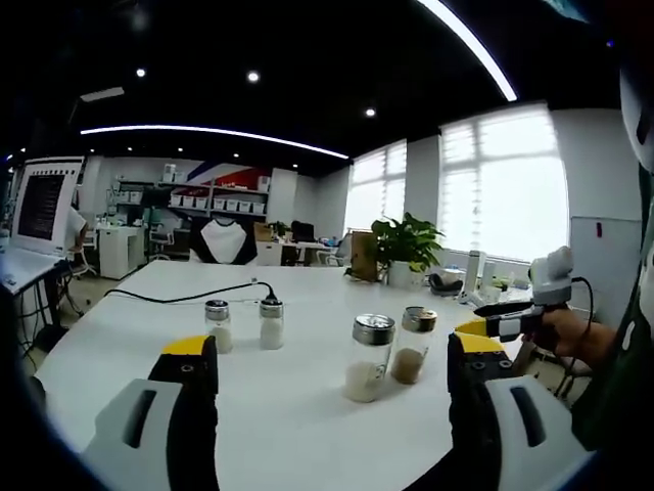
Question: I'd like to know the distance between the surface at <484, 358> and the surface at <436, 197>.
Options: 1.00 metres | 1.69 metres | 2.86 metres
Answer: 2.86 metres

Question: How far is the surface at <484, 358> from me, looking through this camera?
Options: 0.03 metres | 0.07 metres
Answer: 0.07 metres

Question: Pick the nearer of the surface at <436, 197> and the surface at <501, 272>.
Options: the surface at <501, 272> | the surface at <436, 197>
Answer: the surface at <501, 272>

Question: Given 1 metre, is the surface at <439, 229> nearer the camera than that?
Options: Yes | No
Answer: No

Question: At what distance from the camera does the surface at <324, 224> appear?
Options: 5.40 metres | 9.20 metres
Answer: 5.40 metres

